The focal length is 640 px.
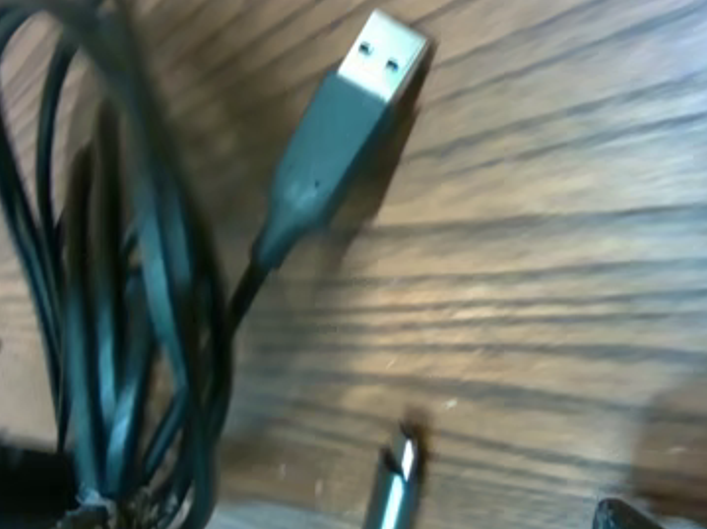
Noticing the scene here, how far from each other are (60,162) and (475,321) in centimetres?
16.1

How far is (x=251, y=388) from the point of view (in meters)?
0.165

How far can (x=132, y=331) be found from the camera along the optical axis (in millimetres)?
110

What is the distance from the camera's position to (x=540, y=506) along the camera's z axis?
11.3cm

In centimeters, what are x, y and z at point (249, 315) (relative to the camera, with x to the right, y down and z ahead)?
(-2.6, 1.3, 16.1)

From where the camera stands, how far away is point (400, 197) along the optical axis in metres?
0.125

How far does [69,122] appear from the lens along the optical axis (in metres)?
0.208

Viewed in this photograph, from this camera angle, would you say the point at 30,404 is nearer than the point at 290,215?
No

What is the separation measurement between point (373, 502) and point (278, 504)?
0.117ft

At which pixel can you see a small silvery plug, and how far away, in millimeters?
(388,496), 135 millimeters

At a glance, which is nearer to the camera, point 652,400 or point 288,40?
point 652,400

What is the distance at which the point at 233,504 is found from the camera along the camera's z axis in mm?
178

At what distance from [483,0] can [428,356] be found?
0.213 feet

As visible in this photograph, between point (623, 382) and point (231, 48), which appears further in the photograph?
point (231, 48)

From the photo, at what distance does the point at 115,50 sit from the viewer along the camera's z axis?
0.119m

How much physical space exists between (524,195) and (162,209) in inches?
2.37

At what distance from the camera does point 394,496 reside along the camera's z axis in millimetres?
134

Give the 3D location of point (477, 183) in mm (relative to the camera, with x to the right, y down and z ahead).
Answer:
(22, -14, 113)
